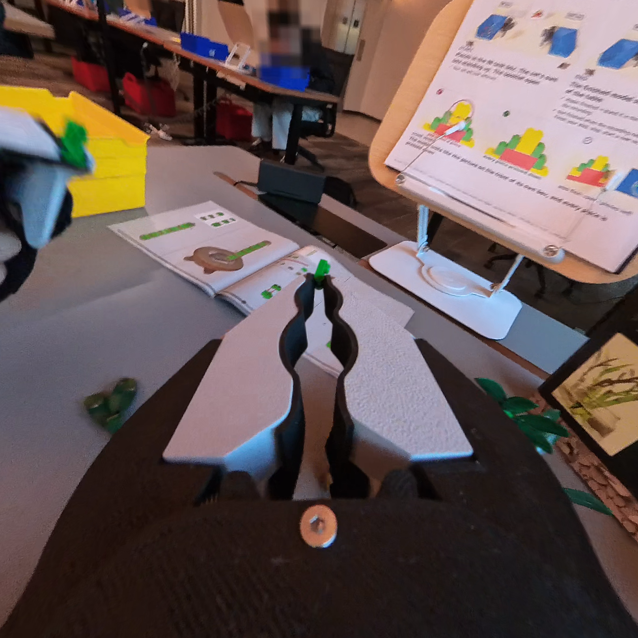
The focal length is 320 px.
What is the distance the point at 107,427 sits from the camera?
230 millimetres

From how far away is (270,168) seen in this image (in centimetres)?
59.1

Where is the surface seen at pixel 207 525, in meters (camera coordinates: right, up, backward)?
(-0.018, -0.032, -0.052)

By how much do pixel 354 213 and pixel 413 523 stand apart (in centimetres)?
66.5

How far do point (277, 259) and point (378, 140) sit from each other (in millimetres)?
216

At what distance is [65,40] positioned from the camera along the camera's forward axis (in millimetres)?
3592

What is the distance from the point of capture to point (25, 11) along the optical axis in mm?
4045

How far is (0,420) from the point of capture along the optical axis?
0.221 metres

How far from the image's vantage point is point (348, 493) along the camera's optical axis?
0.238 m

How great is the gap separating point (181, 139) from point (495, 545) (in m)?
3.608

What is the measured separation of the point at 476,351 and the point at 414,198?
0.693 feet

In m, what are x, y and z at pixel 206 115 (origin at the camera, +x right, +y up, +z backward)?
(-1.027, 1.860, -2.813)

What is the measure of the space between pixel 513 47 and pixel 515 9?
1.56 inches

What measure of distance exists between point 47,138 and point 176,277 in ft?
0.836

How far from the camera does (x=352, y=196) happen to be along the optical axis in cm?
262.9

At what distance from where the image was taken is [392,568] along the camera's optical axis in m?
0.047

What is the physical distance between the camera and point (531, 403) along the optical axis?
0.226 meters

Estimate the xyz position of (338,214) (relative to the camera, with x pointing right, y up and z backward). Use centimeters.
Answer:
(4.0, 21.6, -63.5)
